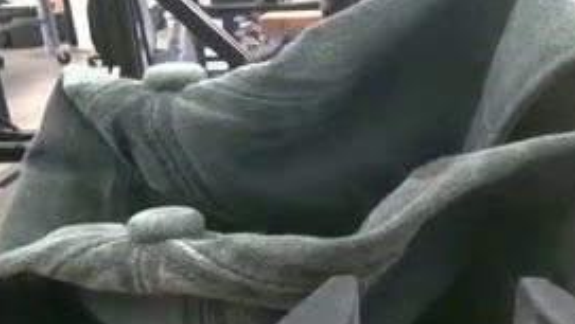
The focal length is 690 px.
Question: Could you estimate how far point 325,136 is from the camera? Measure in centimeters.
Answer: 18.4cm.

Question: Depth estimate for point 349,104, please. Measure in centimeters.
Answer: Close to 18.1cm.

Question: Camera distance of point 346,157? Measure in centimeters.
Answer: I'd say 18.3cm.

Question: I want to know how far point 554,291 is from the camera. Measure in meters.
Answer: The camera is 0.094m from point 554,291.

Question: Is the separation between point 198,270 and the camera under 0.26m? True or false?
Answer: true

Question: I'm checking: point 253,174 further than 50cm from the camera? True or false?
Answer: false

